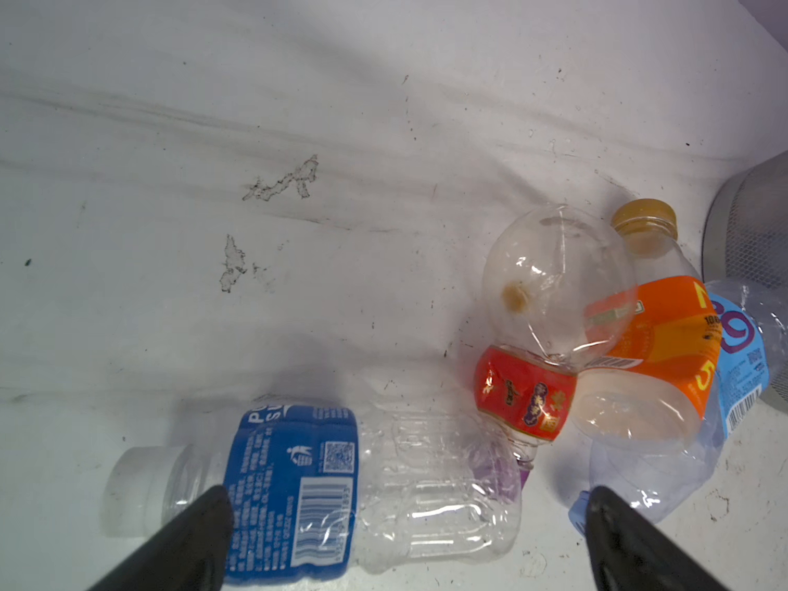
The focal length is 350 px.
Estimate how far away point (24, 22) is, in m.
0.173
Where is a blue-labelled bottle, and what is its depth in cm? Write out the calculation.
Position in the image: (289, 487)
Edges: (102, 506), (518, 469)
Span in the image = sqrt((518 - 102)^2 + (506 - 469)^2) = 418 px
True span: about 16.3 cm
Distance from the camera = focal length * true span / span in the image = 350 * 16.3 / 418 = 13.6 cm
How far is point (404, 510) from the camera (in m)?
0.140
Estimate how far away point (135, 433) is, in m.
0.166
